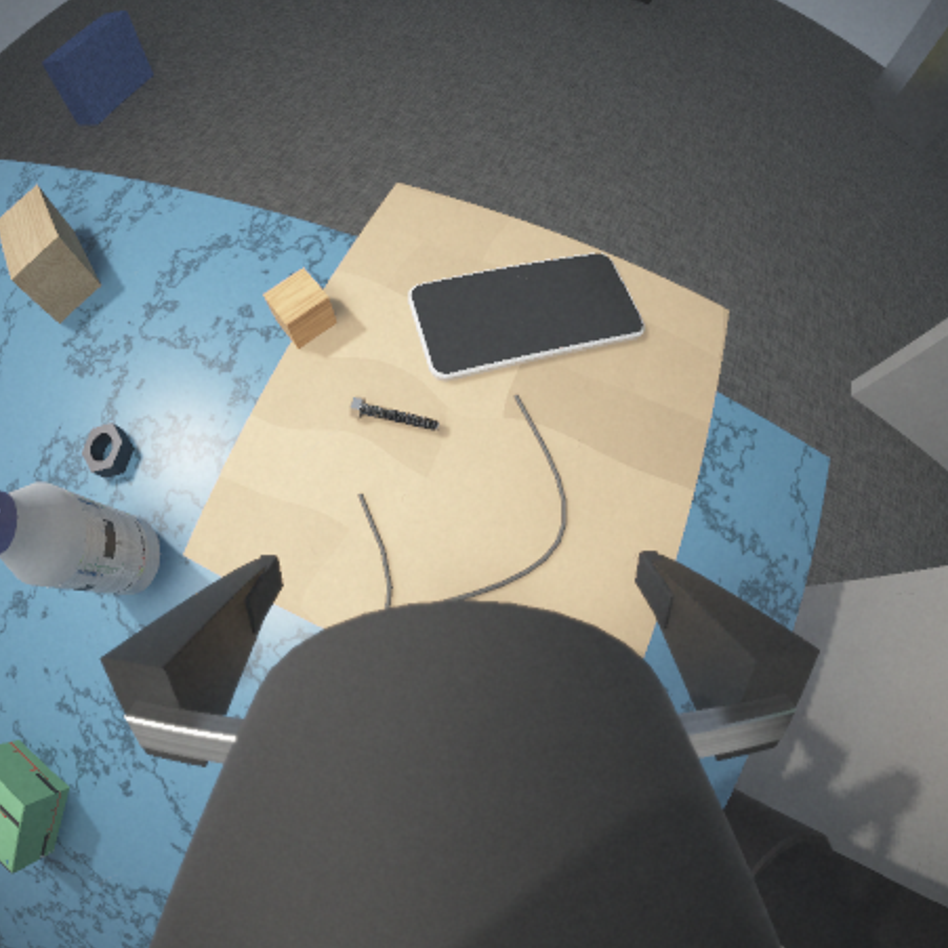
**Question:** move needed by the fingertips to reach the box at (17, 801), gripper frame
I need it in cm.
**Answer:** 28.1 centimeters left, 18.1 centimeters down and 2.1 centimeters back

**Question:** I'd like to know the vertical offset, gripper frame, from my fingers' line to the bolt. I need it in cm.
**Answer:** 1.2 centimeters up

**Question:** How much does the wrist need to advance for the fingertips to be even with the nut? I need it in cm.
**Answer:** 15.4 centimeters

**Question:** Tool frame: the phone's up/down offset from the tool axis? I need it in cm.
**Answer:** 7.3 centimeters up

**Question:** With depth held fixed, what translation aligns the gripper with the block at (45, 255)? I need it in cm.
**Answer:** 31.4 centimeters left and 14.8 centimeters up

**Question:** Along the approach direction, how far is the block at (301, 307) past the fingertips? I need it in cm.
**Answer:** 18.3 centimeters

